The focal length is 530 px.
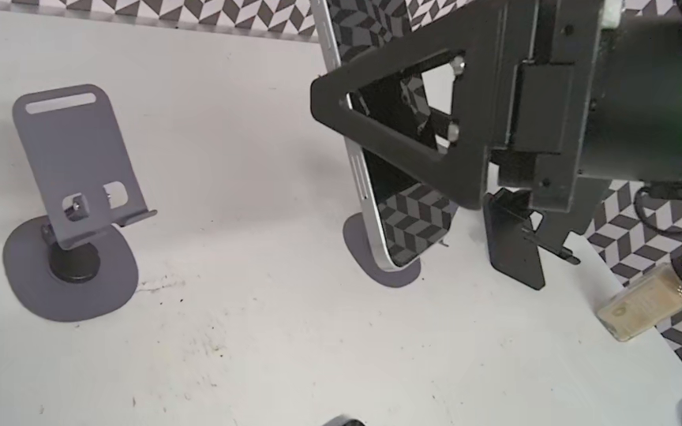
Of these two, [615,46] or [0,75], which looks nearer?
[615,46]

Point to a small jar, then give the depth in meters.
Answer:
(650, 297), 0.607 meters

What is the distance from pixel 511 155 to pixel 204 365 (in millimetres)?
244

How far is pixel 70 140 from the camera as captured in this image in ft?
0.965

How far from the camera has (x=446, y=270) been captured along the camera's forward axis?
1.825 ft

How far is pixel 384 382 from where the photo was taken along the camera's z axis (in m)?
0.424

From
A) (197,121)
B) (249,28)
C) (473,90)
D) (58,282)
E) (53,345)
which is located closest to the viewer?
(473,90)

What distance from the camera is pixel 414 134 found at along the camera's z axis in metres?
0.240

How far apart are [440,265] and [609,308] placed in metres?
0.224

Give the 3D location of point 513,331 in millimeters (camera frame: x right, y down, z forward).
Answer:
(170, 113, 550)

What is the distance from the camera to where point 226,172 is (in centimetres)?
48.0

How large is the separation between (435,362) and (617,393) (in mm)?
234

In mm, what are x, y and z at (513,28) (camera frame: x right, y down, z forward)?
(56, -56, 186)

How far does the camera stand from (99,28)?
0.513 m

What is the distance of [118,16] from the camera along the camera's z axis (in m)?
0.561

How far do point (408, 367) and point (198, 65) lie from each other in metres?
0.354

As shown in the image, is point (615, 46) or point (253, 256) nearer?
point (615, 46)

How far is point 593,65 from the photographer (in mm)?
183
